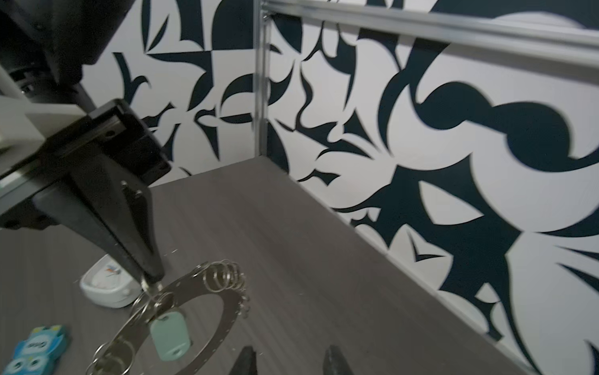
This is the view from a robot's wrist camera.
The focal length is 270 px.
Q: What's the distance to the surface at 292,152 from the camera position? (in cm) Reply in plain English.
A: The estimated depth of the surface at 292,152 from the camera is 83.0 cm.
Q: Tell me whether the surface at 559,365 is closer to the camera than the surface at 95,13.
A: no
Q: Is the surface at 270,359 in excess of 100 cm from the lens?
A: no
Q: Is the surface at 516,253 nearer to the camera than the surface at 398,233, or the other way round? Reply in plain English.
A: When the surface at 398,233 and the surface at 516,253 are compared by distance to the camera, the closer is the surface at 516,253.
Q: How far are the surface at 559,365 and the surface at 102,170 from each other? (in cm) Reply in plain English.
A: A string stretched from the surface at 559,365 to the surface at 102,170 would measure 64.5 cm.
